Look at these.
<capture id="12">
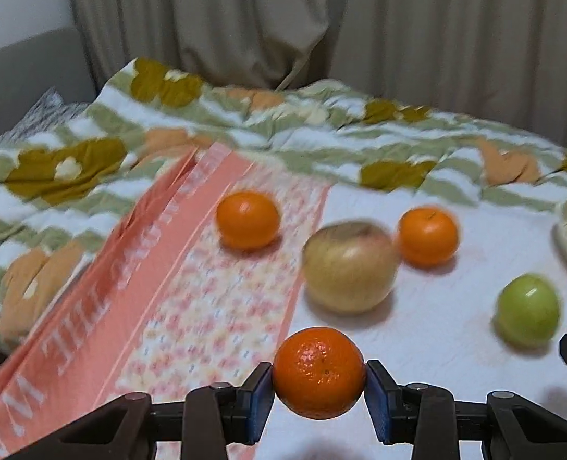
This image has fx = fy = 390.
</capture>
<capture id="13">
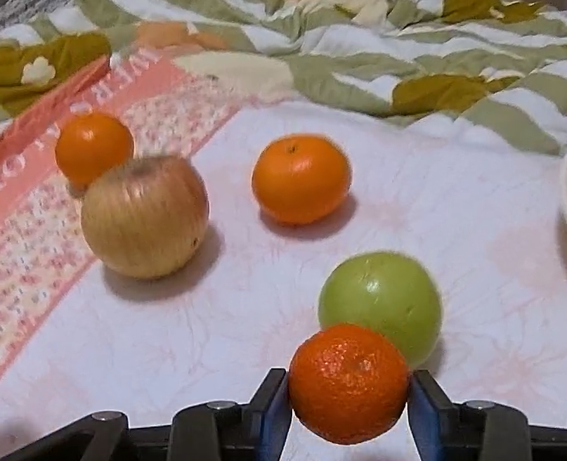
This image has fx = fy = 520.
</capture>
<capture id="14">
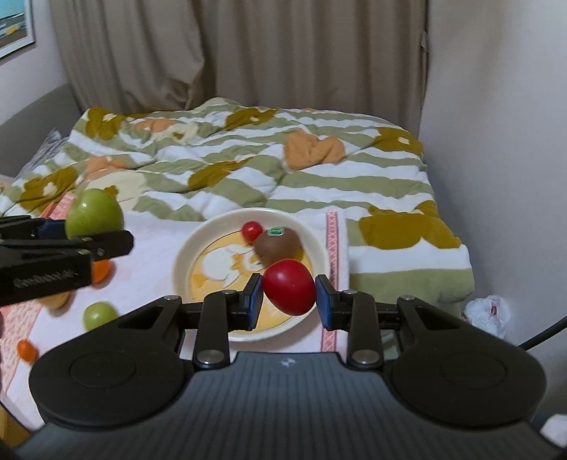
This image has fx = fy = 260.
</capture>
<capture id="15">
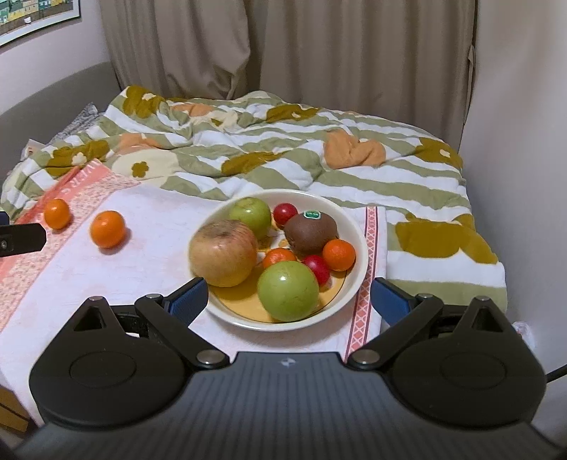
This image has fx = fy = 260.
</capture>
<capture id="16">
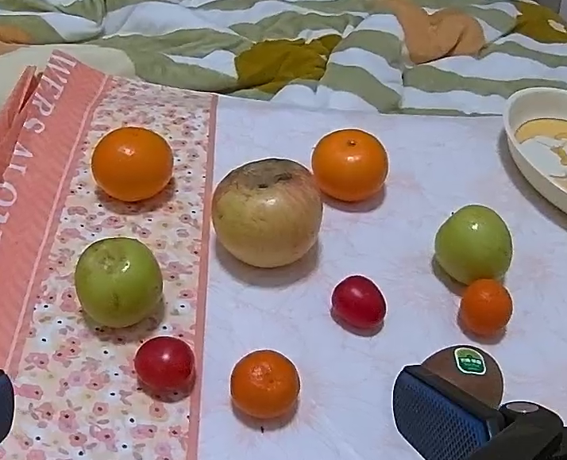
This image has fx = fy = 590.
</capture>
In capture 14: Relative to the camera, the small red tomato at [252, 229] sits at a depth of 36.6 centimeters.
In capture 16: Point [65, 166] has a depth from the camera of 45.2 centimeters.
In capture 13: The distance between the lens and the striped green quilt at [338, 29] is 93.2 centimeters.
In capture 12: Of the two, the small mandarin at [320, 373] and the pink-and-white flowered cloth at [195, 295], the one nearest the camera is the small mandarin.
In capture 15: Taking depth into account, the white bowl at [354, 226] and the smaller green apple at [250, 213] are 12.2 centimeters apart.
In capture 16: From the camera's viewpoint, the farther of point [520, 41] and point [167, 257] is point [520, 41].
